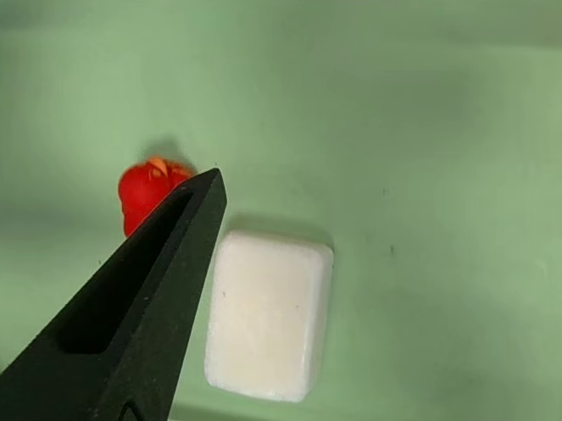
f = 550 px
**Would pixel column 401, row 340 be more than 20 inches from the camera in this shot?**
no

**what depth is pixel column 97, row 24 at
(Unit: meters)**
~0.364 meters

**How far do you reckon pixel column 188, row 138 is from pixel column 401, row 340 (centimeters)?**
~17.0 centimeters

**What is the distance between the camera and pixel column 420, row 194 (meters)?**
~0.289 meters

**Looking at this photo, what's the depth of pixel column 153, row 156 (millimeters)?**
~350 millimeters

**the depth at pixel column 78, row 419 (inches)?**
~2.9 inches

